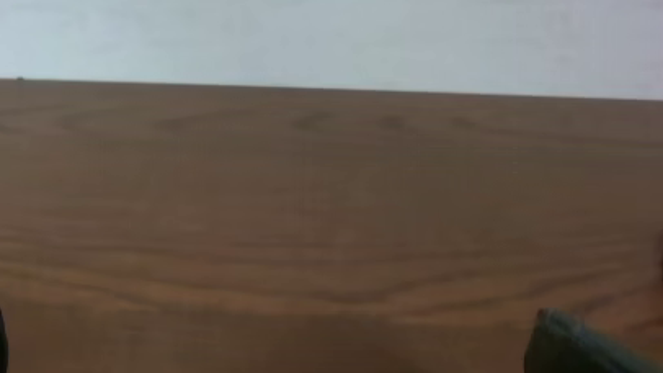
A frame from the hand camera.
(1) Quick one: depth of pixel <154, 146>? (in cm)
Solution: 47.8 centimetres
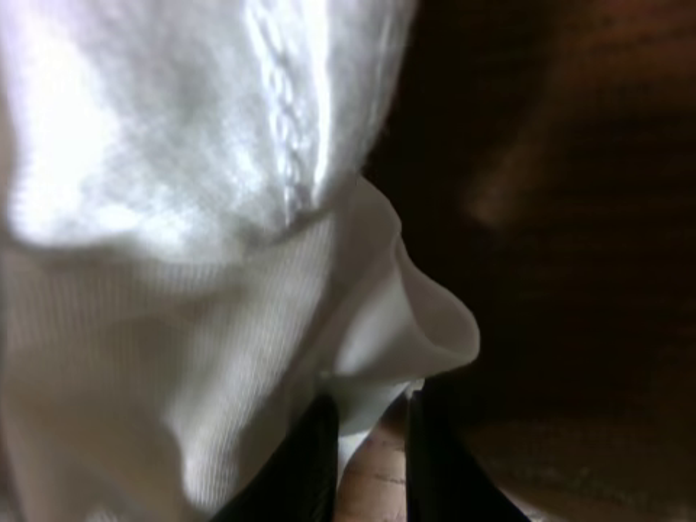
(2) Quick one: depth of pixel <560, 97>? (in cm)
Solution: 7.3 centimetres
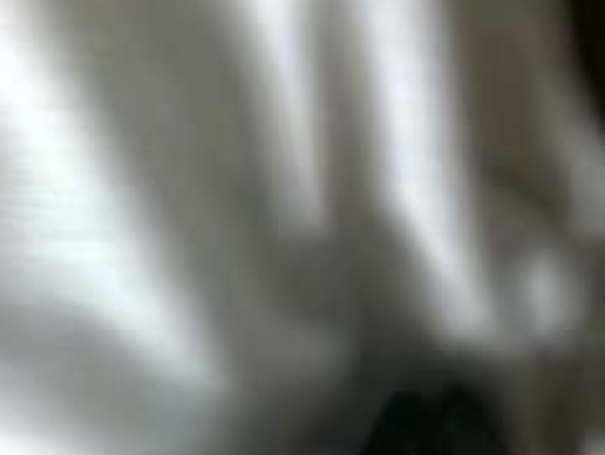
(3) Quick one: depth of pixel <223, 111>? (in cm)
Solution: 11.2 centimetres
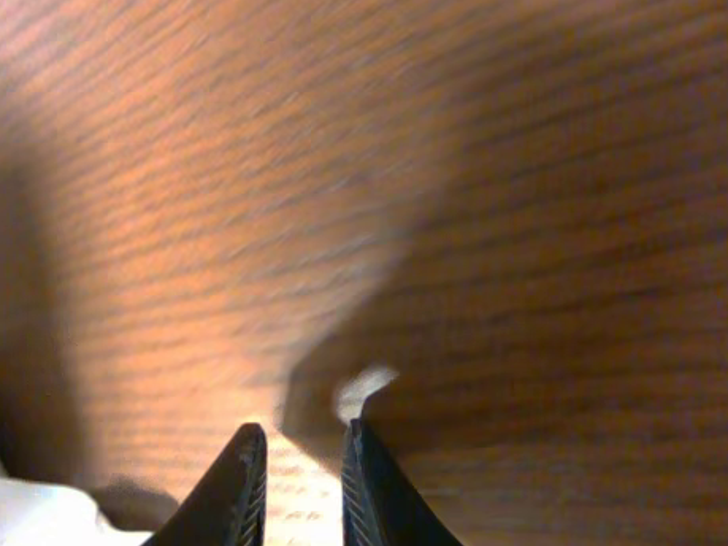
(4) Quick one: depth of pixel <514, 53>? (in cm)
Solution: 7.7 centimetres
